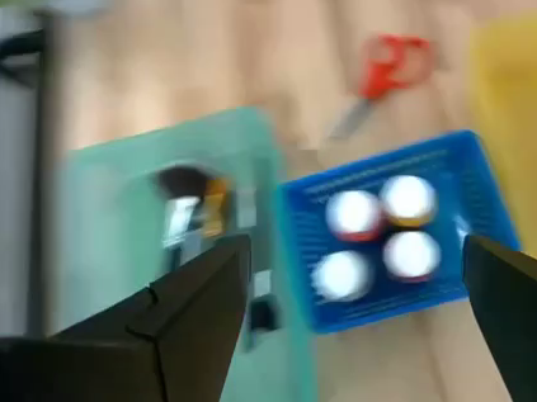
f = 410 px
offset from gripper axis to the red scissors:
right 6 centimeters, up 3 centimeters
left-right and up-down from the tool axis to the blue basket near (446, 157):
right 9 centimeters, down 4 centimeters
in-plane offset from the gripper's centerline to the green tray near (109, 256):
left 21 centimeters, down 15 centimeters
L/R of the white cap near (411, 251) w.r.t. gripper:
right
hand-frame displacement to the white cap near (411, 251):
right 4 centimeters, down 7 centimeters, forward 12 centimeters
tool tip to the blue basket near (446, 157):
24 centimeters
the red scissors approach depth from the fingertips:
30 centimeters
